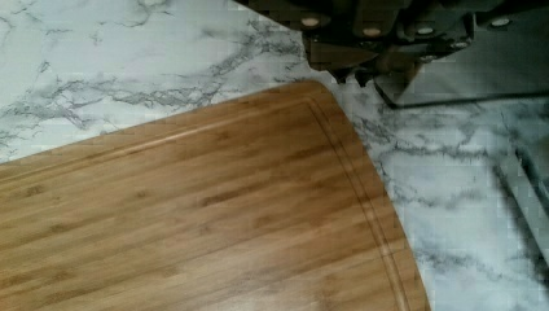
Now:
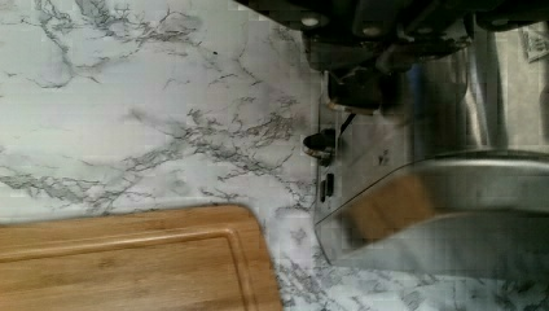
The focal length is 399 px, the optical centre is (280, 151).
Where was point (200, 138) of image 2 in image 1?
[262, 40]
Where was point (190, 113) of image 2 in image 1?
[249, 22]
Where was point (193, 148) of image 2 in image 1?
[259, 49]
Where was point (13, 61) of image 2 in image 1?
[100, 12]
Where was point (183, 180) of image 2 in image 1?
[258, 75]
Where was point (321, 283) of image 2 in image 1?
[389, 129]
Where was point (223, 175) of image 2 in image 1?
[289, 65]
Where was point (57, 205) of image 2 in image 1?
[169, 110]
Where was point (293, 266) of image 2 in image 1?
[363, 121]
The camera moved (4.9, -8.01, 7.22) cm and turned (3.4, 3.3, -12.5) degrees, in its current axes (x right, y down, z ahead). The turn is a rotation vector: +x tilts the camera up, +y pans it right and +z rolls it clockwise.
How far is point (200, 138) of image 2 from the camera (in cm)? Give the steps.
Match in image 1: (262, 40)
Lens distortion: small
Without the rotation = (262, 40) rotated by (-3.4, -3.3, 12.5) degrees = (261, 61)
Parallax in y = 61 - 138 = -77 px
Pixels from centre = 61 - 151 = -90 px
Depth = (focal length · move down - pixels from centre · move ahead) / parallax = (399 · (-8.01) - (-90) · 7.22) / (-77) = (-3195.99 - (-649.8)) / (-77) = -2546.19 / (-77) = 33.1 cm
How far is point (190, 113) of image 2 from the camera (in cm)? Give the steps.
Match in image 1: (249, 22)
Lens distortion: small
Without the rotation = (249, 22) rotated by (-3.4, -3.3, 12.5) degrees = (252, 41)
Parallax in y = 41 - 113 = -72 px
Pixels from centre = 41 - 151 = -110 px
Depth = (focal length · move down - pixels from centre · move ahead) / parallax = (399 · (-8.01) - (-110) · 7.22) / (-72) = (-3195.99 - (-794.2)) / (-72) = -2401.79 / (-72) = 33.4 cm
